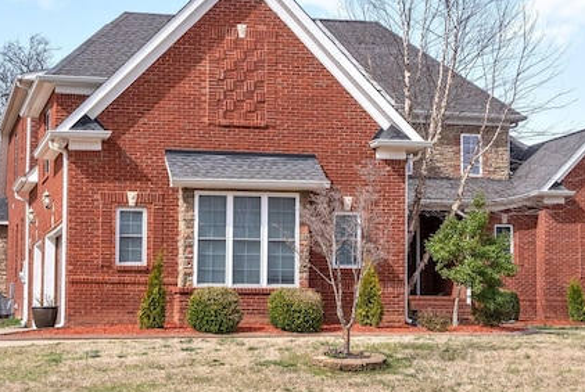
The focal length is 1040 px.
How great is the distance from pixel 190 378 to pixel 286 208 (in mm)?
8077

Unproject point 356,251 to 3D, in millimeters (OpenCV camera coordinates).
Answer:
(1484, 1276, 23912)

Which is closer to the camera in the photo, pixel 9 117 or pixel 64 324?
pixel 64 324

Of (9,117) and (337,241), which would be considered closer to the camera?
(337,241)

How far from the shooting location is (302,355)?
18.8m

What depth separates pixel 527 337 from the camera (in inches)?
879

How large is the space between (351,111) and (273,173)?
9.43ft

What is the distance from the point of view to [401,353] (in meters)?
19.1

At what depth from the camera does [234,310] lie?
22.3 metres

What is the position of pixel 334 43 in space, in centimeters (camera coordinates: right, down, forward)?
(102, -367, 2498)

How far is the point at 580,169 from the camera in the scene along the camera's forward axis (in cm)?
3253

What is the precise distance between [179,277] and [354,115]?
5.80 meters

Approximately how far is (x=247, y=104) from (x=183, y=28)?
2.34 meters

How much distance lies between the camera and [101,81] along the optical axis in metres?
27.0

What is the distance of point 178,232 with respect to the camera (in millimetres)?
23979

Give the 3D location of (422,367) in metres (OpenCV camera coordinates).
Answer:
(2.25, 2.99, 18.04)

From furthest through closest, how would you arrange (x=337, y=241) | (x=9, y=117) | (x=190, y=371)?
(x=9, y=117) > (x=337, y=241) > (x=190, y=371)

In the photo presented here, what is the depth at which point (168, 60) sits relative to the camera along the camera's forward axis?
24455 mm

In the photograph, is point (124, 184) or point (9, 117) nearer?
point (124, 184)

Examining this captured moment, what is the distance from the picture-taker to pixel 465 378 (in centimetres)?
1738

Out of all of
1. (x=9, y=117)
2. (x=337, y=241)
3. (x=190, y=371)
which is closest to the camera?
(x=190, y=371)

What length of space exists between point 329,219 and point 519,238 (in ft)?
39.1

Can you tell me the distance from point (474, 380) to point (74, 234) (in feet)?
34.2
